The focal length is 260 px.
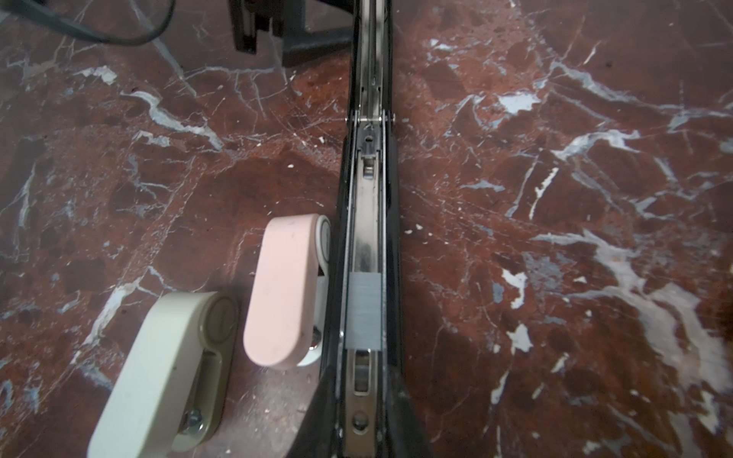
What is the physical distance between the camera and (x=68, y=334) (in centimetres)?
15.5

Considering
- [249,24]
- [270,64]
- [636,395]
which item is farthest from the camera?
[270,64]

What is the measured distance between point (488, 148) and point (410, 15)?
120 millimetres

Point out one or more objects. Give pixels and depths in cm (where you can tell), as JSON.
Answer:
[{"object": "staples", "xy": [364, 309]}, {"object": "pink stapler", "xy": [281, 293], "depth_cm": 10.1}, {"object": "black stapler", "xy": [367, 191]}, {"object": "cream stapler", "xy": [159, 372], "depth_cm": 10.1}]

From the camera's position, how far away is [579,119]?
0.14m

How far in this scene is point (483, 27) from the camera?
6.93 inches

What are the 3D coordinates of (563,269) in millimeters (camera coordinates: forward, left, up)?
(121, -97, -17)

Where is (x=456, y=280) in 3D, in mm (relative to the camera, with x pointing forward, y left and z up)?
(127, -49, -23)

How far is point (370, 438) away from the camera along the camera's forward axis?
65mm

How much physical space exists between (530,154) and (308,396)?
6.45 inches

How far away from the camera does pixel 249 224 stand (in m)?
0.16

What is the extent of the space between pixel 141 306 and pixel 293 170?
0.12 meters

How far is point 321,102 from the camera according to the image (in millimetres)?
179

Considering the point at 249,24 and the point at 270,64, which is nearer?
the point at 249,24

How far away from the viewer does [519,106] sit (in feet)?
0.50

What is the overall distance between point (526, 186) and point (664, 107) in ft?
0.28

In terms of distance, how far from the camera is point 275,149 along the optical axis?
0.566 feet

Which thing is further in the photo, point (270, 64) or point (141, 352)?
point (270, 64)
